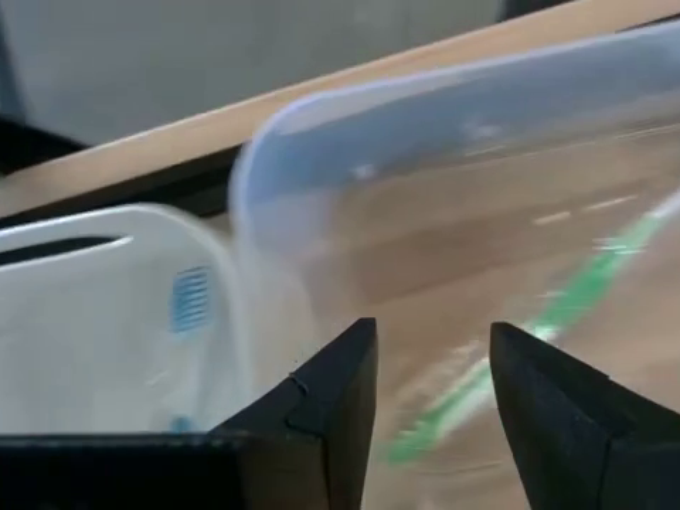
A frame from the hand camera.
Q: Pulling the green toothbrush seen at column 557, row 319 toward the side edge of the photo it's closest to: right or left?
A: right
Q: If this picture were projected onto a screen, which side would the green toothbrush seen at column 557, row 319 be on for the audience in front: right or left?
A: right
